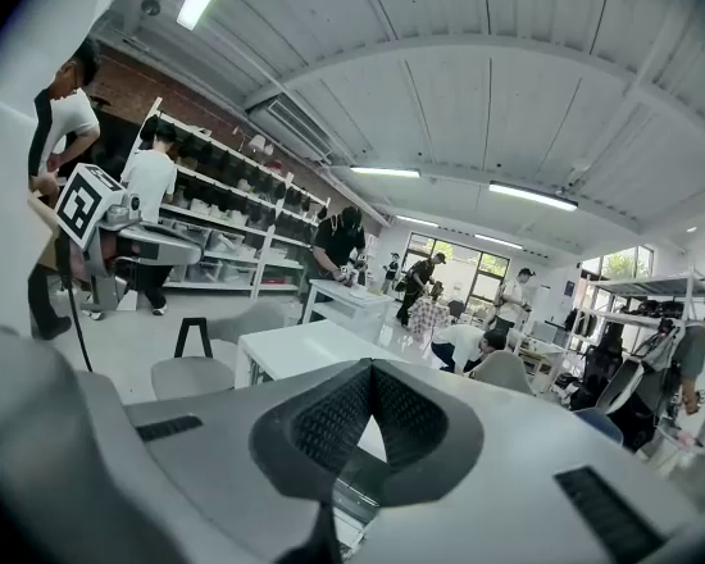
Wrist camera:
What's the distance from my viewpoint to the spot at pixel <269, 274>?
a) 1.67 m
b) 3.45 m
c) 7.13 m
b
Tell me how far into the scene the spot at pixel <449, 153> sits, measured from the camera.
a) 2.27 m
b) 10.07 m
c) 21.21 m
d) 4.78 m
a
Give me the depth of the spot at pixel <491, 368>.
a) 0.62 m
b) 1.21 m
b
